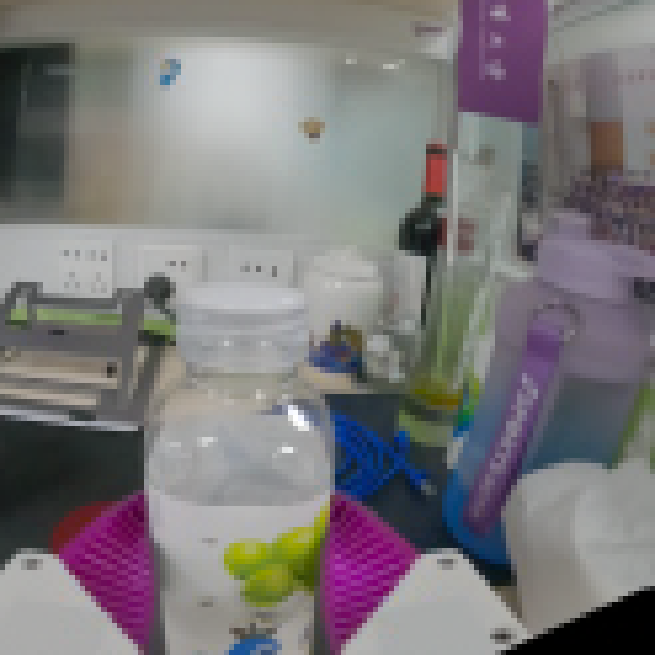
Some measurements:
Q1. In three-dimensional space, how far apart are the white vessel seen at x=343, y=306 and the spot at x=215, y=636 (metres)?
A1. Best guess: 0.415 m.

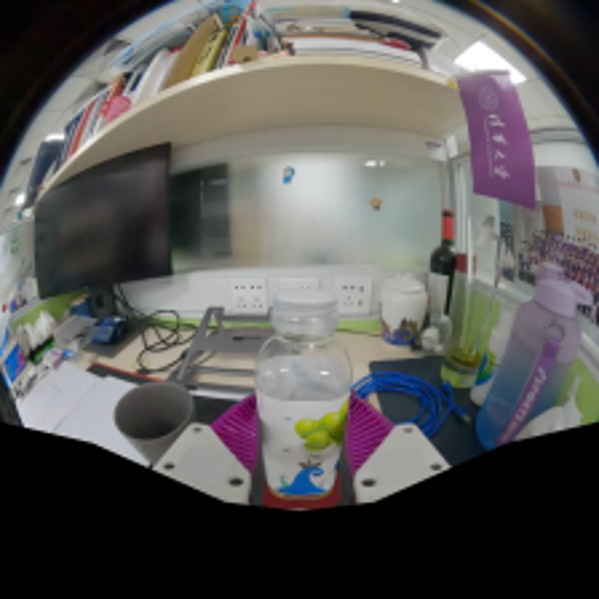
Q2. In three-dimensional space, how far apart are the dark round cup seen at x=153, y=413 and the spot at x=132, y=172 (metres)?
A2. Best guess: 0.513 m.

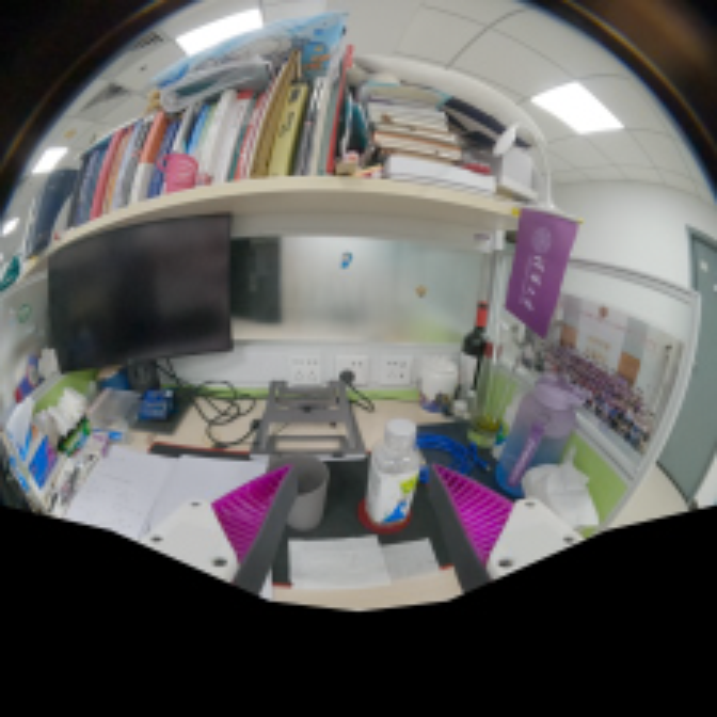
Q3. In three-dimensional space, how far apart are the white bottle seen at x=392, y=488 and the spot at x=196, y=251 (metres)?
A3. Best guess: 0.587 m.

